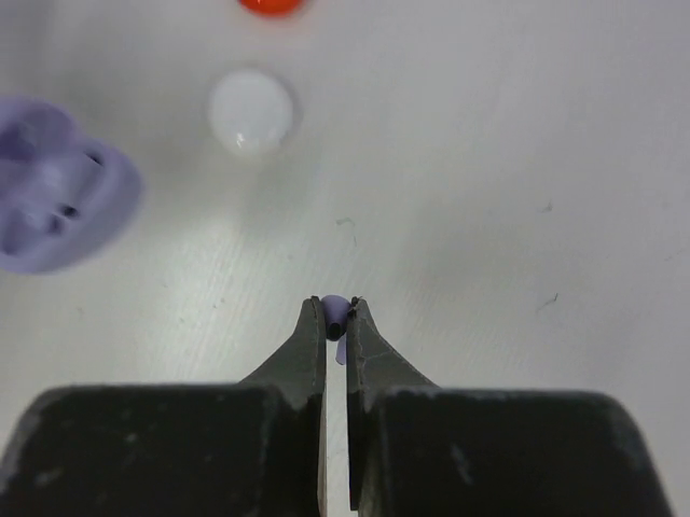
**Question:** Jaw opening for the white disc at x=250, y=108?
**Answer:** 5 cm.

